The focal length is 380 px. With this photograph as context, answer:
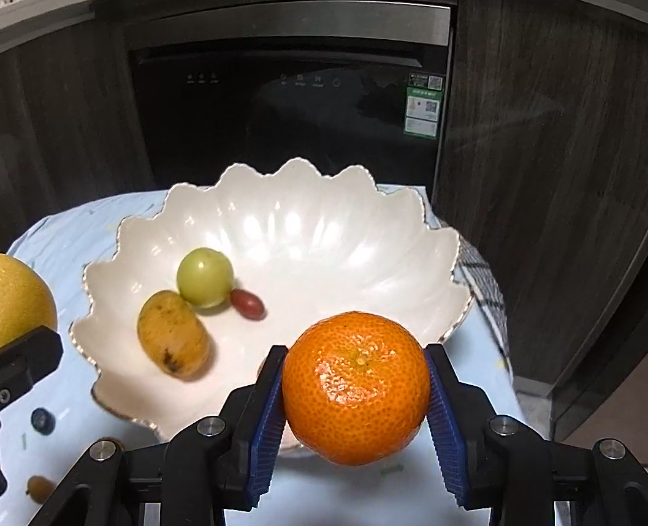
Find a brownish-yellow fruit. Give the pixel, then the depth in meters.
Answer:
[173, 334], 0.240 meters

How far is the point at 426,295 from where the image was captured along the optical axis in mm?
264

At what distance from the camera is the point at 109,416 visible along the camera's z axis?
0.23 m

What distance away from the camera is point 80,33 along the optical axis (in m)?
0.49

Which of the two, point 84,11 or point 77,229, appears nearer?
point 77,229

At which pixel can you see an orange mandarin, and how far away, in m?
(355, 388), 0.090 m

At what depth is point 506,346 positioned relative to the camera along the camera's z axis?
0.904 feet

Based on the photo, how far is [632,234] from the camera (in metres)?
0.39

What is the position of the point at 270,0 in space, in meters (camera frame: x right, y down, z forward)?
(-0.079, -0.350, 0.417)

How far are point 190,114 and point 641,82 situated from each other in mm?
676

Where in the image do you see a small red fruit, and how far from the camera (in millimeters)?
(247, 304), 287 millimeters

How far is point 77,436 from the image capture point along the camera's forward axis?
0.22 metres

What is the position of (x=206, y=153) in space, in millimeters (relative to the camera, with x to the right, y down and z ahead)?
(-216, -197, 645)

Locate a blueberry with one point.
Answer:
(42, 422)

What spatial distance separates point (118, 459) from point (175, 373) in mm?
183

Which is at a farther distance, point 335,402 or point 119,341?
point 119,341

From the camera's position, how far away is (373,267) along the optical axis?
12.56 inches

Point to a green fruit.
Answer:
(205, 276)

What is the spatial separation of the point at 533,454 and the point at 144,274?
311 mm

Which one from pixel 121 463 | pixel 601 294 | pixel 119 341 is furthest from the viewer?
pixel 601 294

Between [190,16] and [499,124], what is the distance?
48.2 centimetres

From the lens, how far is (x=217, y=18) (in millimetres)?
460
